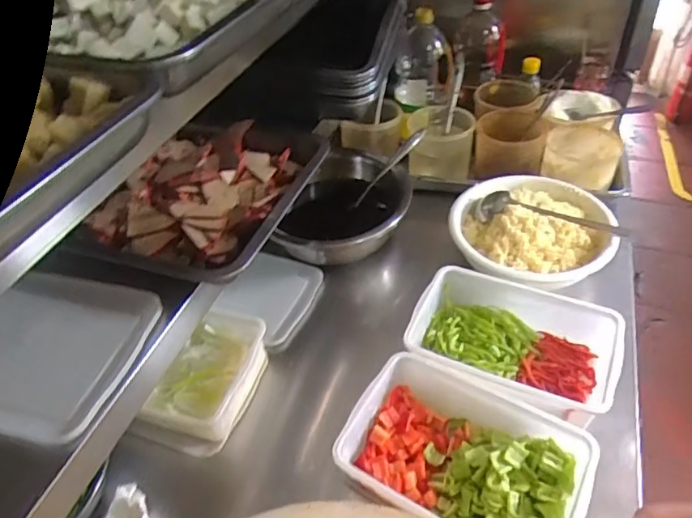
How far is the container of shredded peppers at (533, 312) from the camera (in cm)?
72.6
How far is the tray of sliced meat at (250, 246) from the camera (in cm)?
67.1
